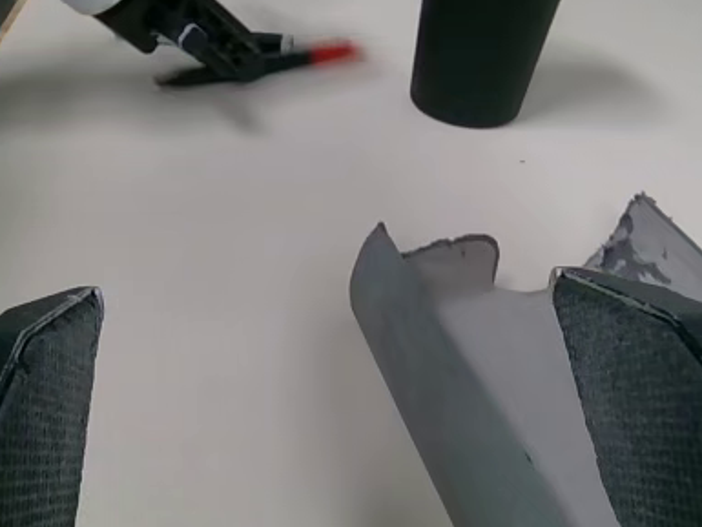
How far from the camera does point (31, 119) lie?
0.335 meters

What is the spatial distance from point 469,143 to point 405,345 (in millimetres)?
175

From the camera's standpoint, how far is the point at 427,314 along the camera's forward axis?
0.684 feet

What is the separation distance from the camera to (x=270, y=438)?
207mm

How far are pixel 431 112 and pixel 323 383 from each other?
0.662 ft

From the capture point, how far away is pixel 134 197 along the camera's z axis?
0.963 ft

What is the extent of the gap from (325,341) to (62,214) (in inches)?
4.82

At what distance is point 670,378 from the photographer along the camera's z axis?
7.9 cm

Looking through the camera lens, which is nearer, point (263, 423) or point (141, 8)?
point (263, 423)

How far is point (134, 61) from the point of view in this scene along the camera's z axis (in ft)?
1.297

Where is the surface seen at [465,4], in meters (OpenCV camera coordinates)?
(0.053, -0.121, 0.347)

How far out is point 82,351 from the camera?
84mm

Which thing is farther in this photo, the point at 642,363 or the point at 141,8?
the point at 141,8

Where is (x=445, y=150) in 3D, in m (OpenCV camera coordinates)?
(0.044, -0.054, 0.357)

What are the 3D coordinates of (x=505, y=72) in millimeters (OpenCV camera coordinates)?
(74, -93, 363)

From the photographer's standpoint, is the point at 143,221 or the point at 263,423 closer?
the point at 263,423

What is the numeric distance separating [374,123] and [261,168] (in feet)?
0.248

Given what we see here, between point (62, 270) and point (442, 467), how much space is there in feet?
0.490

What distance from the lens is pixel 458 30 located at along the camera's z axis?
356mm

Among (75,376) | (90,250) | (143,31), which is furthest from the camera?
(143,31)

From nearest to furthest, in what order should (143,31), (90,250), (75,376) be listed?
1. (75,376)
2. (90,250)
3. (143,31)

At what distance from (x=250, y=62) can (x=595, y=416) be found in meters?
0.311

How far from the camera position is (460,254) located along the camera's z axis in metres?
0.244
